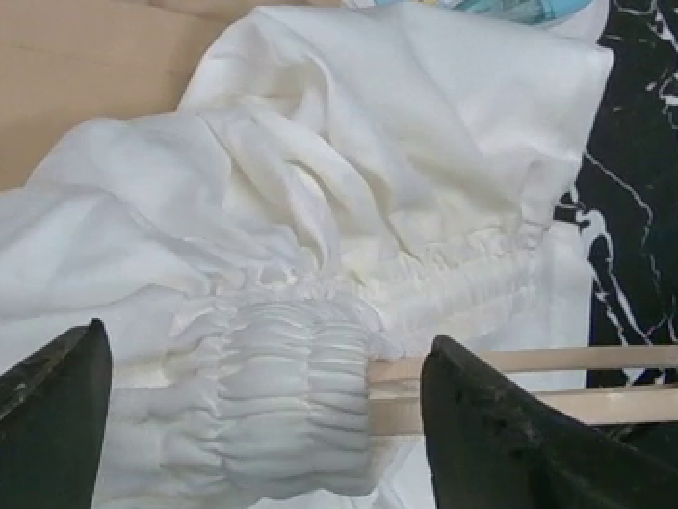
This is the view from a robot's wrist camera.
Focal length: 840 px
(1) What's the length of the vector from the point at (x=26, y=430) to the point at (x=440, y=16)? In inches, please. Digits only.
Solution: 11.4
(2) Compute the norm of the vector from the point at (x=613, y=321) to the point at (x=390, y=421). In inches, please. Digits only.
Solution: 12.8
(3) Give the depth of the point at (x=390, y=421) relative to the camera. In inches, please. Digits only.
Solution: 6.2
